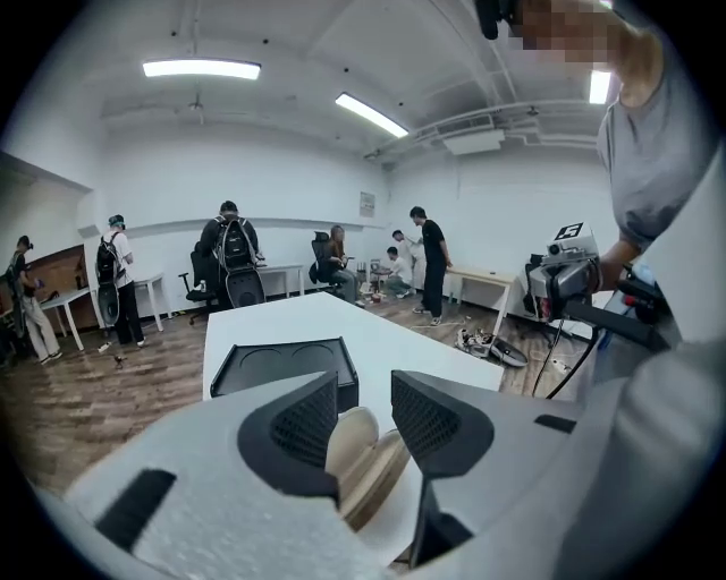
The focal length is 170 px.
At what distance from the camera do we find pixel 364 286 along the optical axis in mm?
3185

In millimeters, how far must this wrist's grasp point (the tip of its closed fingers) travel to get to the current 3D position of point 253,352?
295

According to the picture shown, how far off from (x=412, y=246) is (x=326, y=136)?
231.2 cm

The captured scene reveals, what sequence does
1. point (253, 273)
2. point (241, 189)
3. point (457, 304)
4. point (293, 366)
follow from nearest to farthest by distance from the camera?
point (293, 366)
point (253, 273)
point (241, 189)
point (457, 304)

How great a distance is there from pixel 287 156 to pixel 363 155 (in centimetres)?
141.0

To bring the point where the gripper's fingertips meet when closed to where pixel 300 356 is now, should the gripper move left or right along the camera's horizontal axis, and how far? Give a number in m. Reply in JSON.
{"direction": "left", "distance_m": 0.129}

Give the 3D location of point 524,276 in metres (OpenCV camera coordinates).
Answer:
(2.182, -0.146, 1.839)

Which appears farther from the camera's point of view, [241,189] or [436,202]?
[436,202]

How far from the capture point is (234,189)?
6.055 feet

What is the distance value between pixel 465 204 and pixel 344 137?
7.442ft

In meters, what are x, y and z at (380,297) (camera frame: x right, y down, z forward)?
(0.267, 0.159, 2.801)

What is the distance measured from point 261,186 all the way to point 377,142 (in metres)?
2.044

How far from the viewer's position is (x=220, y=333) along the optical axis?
17.34 inches

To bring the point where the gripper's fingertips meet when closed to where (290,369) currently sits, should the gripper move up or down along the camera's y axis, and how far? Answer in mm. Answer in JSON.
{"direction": "down", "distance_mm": 85}

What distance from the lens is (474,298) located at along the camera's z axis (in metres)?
2.480

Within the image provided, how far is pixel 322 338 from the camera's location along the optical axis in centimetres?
48.5

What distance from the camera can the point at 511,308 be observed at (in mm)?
2044

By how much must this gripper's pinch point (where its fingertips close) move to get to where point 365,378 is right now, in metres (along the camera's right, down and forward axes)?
(-0.005, 0.137, 0.222)

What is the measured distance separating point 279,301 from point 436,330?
67.18 inches

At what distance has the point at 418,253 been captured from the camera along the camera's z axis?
9.182 feet

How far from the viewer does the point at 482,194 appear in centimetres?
220.1

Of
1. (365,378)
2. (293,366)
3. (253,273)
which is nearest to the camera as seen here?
(293,366)

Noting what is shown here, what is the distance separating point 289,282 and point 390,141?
289.9cm

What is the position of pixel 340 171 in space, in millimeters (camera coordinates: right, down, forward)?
(-420, -2092, 2733)

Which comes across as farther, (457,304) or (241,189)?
(457,304)

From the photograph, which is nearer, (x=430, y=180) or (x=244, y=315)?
(x=244, y=315)

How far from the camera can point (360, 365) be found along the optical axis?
37.4cm
